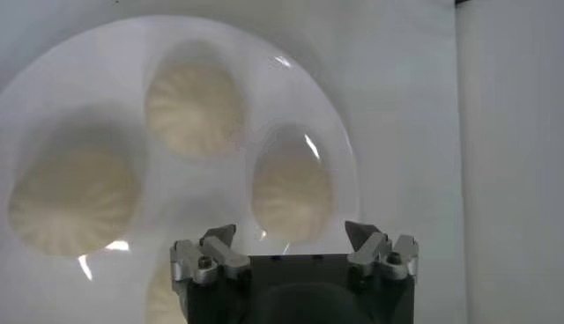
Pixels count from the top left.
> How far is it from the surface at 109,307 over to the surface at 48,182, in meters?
0.113 m.
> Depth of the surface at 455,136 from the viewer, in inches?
14.7 in.
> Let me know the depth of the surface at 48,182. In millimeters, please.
222 mm.
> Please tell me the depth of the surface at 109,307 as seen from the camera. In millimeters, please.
240 mm.
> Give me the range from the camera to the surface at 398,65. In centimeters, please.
35.0 cm.
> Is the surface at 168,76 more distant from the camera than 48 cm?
No.
